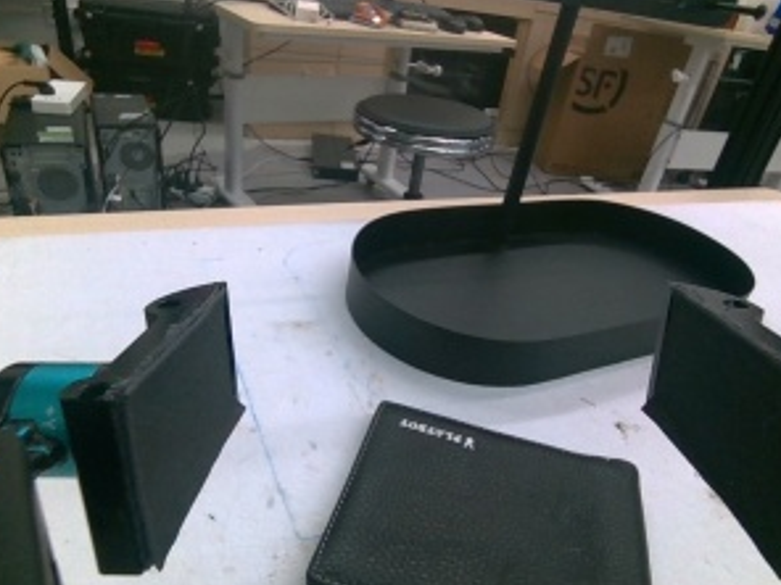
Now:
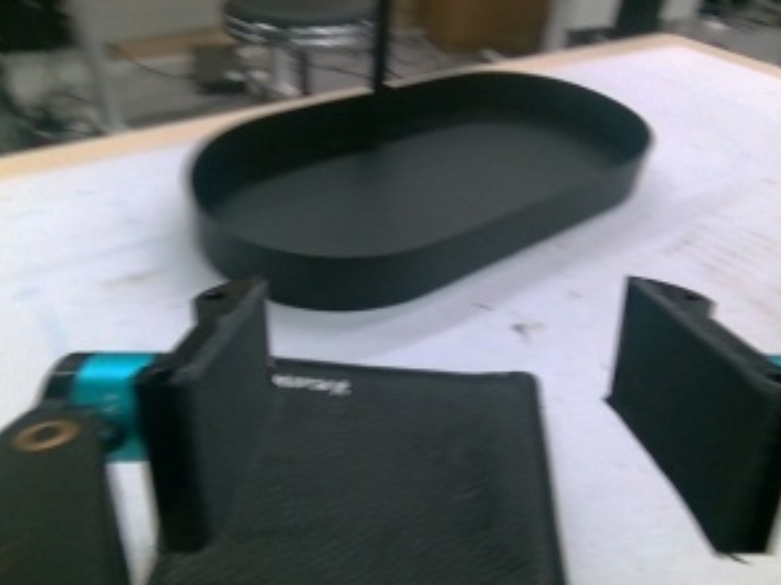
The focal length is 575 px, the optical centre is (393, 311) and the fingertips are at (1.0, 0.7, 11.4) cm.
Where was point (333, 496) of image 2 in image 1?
[462, 526]
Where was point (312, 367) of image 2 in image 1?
[444, 422]
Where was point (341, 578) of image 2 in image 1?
out of view
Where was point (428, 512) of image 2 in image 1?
[541, 556]
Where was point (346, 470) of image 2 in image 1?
[473, 508]
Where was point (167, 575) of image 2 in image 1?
[328, 557]
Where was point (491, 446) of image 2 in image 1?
[596, 514]
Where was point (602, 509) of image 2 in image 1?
out of view
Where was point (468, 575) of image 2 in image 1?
out of view
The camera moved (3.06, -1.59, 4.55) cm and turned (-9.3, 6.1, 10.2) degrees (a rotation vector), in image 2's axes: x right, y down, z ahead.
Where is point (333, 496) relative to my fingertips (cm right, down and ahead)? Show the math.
Same point in image 1: (462, 526)
Lens distortion: small
Without the rotation = (462, 526) rotated by (9.3, -6.1, -10.2) degrees = (426, 414)
Parallax in x = 426 - 333 = 93 px
Pixels from centre = 426 - 393 = 33 px
Depth = (focal length * move right - pixels from centre * move ahead) / parallax = (575 * 3.06 - 33 * 4.55) / 93 = (1759.5 - 150.15) / 93 = 1609.35 / 93 = 17.3 cm
Right of the camera = (x - centre x) * depth / focal length = (333 - 393) * 17.3 / 575 = -1.8 cm
Down from the camera = (y - centre y) * depth / focal length = (496 - 311) * 17.3 / 575 = 5.6 cm
Offset = (right, down, depth) - fingertips = (-1.8, 5.6, 17.3) - (1.0, 0.7, 11.4) = (-2.8, 4.9, 5.9) cm
Is that point where the fingertips would close? no
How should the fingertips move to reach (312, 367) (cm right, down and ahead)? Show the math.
Same point in image 1: (444, 422)
Lens distortion: small
Without the rotation = (444, 422) rotated by (9.3, -6.1, -10.2) degrees = (393, 322)
Parallax in x = 393 - 312 = 81 px
Pixels from centre = 393 - 393 = 0 px
Depth = (focal length * move right - pixels from centre * move ahead) / parallax = (575 * 3.06 - 0 * 4.55) / 81 = (1759.5 - 0) / 81 = 1759.5 / 81 = 21.7 cm
Right of the camera = (x - centre x) * depth / focal length = (312 - 393) * 21.7 / 575 = -3.1 cm
Down from the camera = (y - centre y) * depth / focal length = (367 - 311) * 21.7 / 575 = 2.1 cm
Offset = (right, down, depth) - fingertips = (-3.1, 2.1, 21.7) - (1.0, 0.7, 11.4) = (-4.1, 1.4, 10.3) cm
Is that point where the fingertips would close? no
